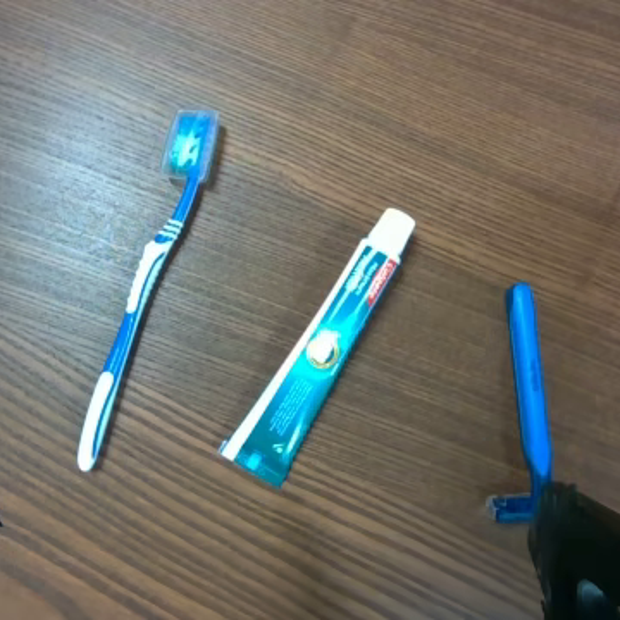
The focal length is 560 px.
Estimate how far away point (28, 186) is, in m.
0.287
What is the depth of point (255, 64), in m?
0.292
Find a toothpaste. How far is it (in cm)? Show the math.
Pixel: (262, 445)
Edges: (248, 471), (402, 214)
Size in pixels = sqrt((402 - 248)**2 + (471 - 214)**2) = 300 px
Physical size ~ 14.3 cm
Depth = focal length * physical size / size in pixels = 560 * 14.3 / 300 = 26.7 cm
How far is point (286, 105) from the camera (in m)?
0.290
